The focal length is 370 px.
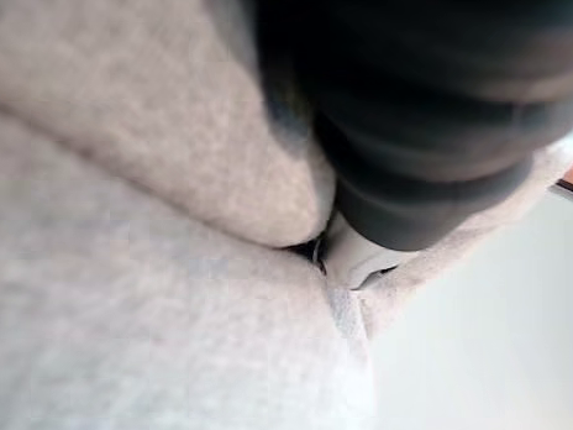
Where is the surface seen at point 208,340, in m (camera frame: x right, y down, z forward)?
(-0.015, 0.024, 0.069)

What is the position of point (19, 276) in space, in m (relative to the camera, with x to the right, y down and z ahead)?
(-0.040, 0.009, 0.054)

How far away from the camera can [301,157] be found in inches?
2.75

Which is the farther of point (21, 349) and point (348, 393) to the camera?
point (348, 393)

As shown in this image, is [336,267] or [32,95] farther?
[336,267]

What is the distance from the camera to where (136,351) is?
0.063 m

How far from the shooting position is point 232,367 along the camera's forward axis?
0.071 metres

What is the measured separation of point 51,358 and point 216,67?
52mm

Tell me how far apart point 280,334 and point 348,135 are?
41 millimetres

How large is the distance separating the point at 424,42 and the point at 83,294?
0.062 metres

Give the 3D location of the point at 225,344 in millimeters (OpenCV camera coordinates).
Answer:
(-12, 25, 71)

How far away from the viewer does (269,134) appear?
6.7 cm

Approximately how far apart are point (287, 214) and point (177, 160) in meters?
0.022

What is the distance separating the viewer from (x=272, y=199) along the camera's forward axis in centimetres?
7.0

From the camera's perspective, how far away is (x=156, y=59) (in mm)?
56

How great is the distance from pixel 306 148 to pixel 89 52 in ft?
0.120

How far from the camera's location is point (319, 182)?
7.1cm

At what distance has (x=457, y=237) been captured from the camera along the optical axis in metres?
0.094

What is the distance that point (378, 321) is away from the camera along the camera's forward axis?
12.0 centimetres

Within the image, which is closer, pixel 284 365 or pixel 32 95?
pixel 32 95

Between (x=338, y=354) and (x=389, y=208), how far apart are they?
0.126ft
